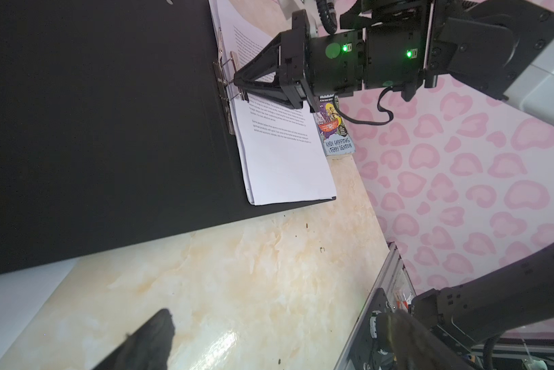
Under 30 centimetres from my fingertips to the black folder?
A. No
B. Yes
B

Is the paper sheet at pixel (289, 172) leftward or rightward of the gripper?
A. left
B. right
B

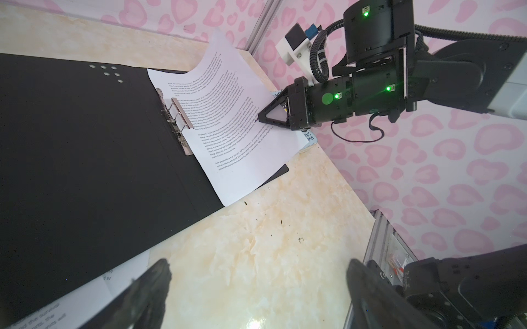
Under 60 centimetres from my fingertips to the sheet at pixel (242, 149)?
A. Yes
B. No
A

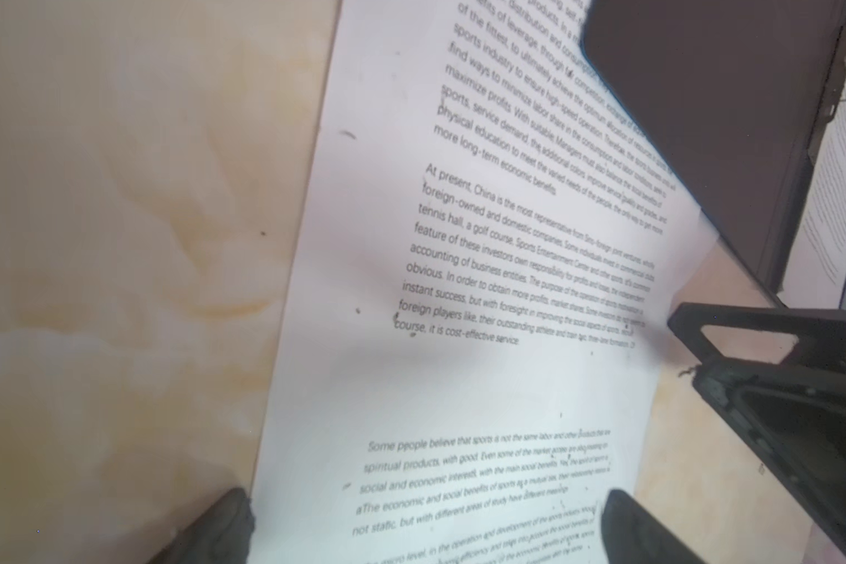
Under 10 centimetres from my fingertips to the sheet at pixel (504, 235)?
A. No
B. Yes
B

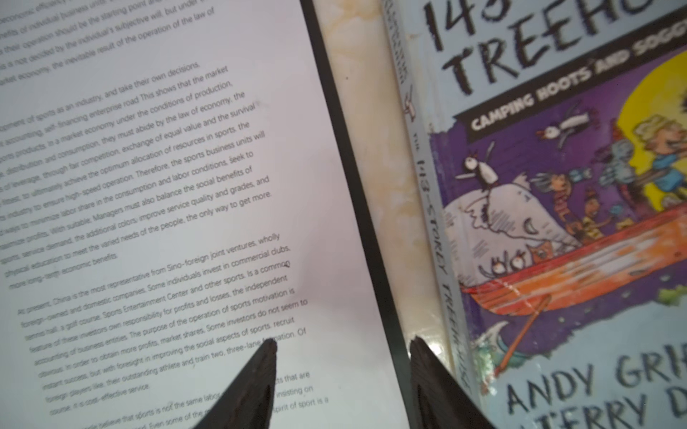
Under 8.5 centimetres from my fingertips to the colourful paperback book?
A. Yes
B. No
B

